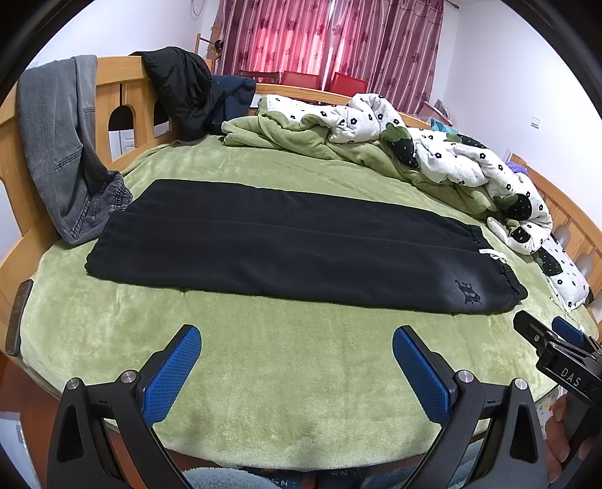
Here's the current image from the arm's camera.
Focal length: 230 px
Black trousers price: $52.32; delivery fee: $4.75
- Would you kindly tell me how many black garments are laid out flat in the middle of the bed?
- There is one black garment laid out there.
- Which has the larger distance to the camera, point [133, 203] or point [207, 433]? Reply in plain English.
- The farther one is point [133, 203].
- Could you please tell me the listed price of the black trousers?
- The black trousers are listed at $52.32.
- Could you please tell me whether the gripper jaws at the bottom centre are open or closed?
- Wide open
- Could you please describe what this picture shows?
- A gripper with blue pads faces a bed with a green cover, where a black garment is laid out flat, with other clothes over the wooden bed frame and a rumpled black-and-white patterned blanket behind.
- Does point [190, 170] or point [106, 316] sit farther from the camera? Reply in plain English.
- Point [190, 170], I'd say.
